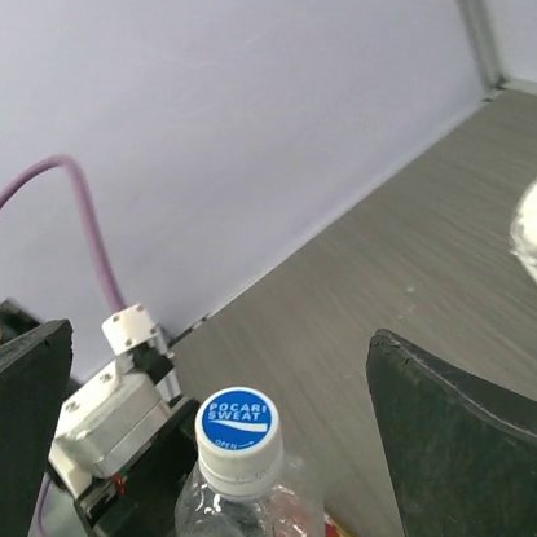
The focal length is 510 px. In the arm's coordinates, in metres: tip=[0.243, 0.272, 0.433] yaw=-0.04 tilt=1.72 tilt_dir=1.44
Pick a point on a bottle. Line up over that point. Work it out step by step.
Bottle: at (251, 505)
Spot straight below the gripper: below the picture
Gap right in the picture ≈ -0.027 m
Gap up in the picture ≈ -0.016 m (as if seen from straight overhead; perspective puts the point's pixel above the landing spot)
Picture right, in the arm's axes = (cos(yaw), sin(yaw)) = (cos(-0.04), sin(-0.04)) = (0.999, -0.040)
Picture up, in the arm's axes = (-sin(yaw), cos(yaw)) = (0.040, 0.999)
Move = gap right × picture right + gap up × picture up = -0.027 × (0.999, -0.040) + (-0.016) × (0.040, 0.999) = (-0.028, -0.015) m
Target = tip + move = (0.243, 0.272) + (-0.028, -0.015) = (0.215, 0.257) m
Length of the move = √((-0.028)² + (-0.015)²) = 0.032 m
Lined up to begin with (within 0.02 m)? 0.032 ≥ 0.02, so no
